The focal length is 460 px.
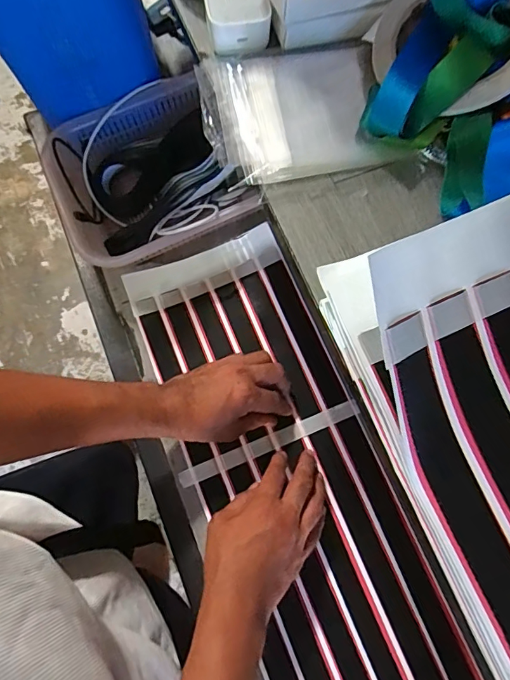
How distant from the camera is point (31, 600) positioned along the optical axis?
0.31 metres

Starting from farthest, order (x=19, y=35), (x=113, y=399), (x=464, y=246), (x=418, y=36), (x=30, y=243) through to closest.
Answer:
1. (x=30, y=243)
2. (x=19, y=35)
3. (x=113, y=399)
4. (x=418, y=36)
5. (x=464, y=246)

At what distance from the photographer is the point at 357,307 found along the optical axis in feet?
0.84

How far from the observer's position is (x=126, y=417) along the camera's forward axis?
0.43 metres

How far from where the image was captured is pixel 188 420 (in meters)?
0.47

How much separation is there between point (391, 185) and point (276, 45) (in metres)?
0.14

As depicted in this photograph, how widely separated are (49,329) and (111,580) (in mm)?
1149

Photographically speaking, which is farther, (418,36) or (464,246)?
(418,36)

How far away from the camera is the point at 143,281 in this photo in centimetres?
59.6

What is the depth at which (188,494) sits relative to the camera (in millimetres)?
551

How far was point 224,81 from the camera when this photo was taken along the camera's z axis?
0.32m

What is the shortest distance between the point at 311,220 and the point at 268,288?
30.0cm

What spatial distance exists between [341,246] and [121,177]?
426 millimetres

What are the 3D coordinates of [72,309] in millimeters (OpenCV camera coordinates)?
(-575, -97, 1459)

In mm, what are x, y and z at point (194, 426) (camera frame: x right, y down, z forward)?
(-62, 88, 475)

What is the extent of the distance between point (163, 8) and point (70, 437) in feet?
2.08

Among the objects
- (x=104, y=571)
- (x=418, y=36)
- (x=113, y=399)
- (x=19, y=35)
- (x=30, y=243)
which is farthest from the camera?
(x=30, y=243)

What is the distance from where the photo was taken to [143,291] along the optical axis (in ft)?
1.94

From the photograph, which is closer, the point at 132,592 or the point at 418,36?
the point at 418,36

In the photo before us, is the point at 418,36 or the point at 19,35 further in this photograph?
the point at 19,35

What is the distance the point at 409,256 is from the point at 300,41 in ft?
0.70

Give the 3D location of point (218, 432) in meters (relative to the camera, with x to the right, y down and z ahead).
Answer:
(-0.039, 0.097, 0.491)

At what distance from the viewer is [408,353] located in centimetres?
22.9
